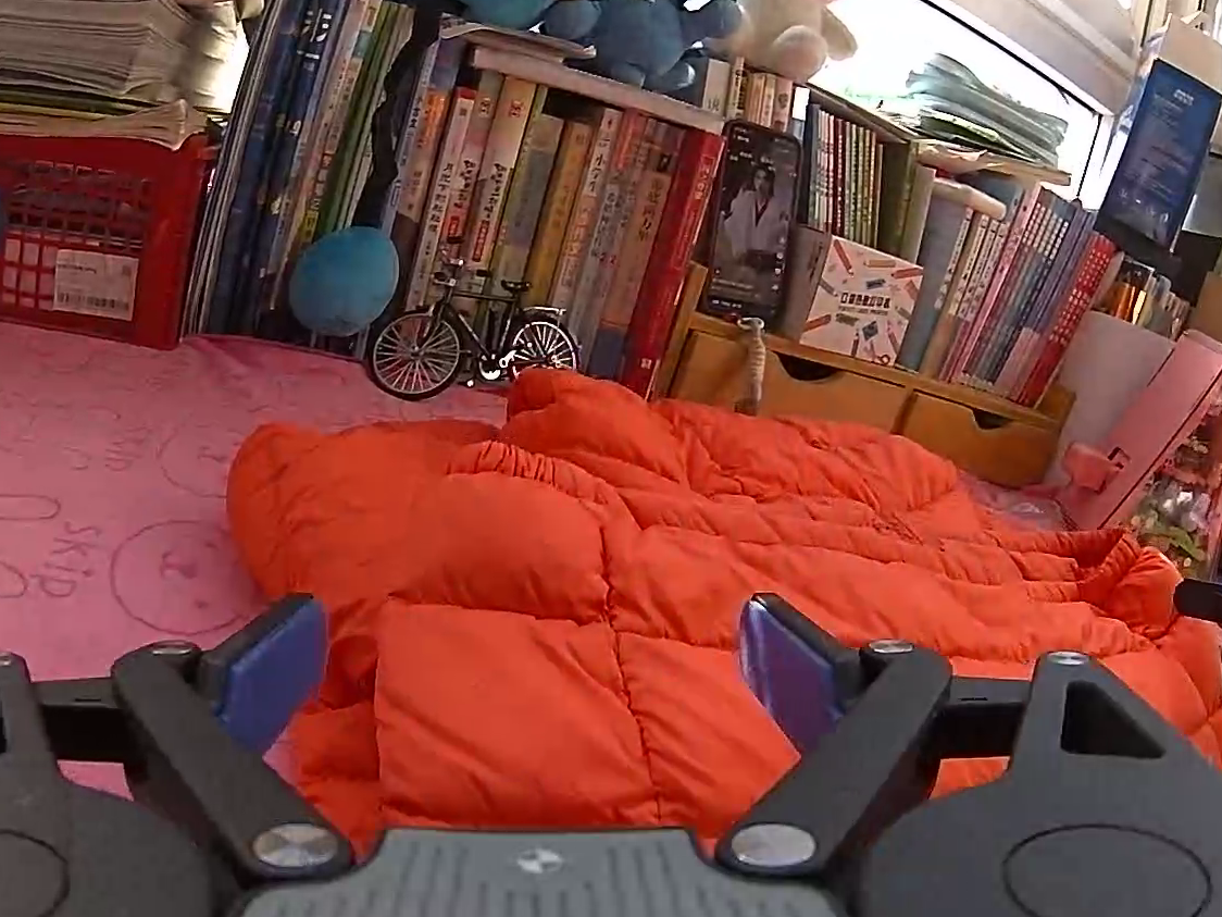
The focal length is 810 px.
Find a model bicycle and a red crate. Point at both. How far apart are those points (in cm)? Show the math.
Model bicycle: pixel (422, 348), depth ~ 54.8 cm
Red crate: pixel (29, 230), depth ~ 44.6 cm
Difference across the image ~ 26.5 cm
Depth difference = 54.8 - 44.6 = 10.2 cm
Straight-line distance = sqrt(difference across the image**2 + depth difference**2) = sqrt(26.5**2 + 10.2**2) = 28.4 cm
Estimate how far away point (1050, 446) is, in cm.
75.5
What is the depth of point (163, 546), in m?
0.299
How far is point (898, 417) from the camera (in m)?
0.696
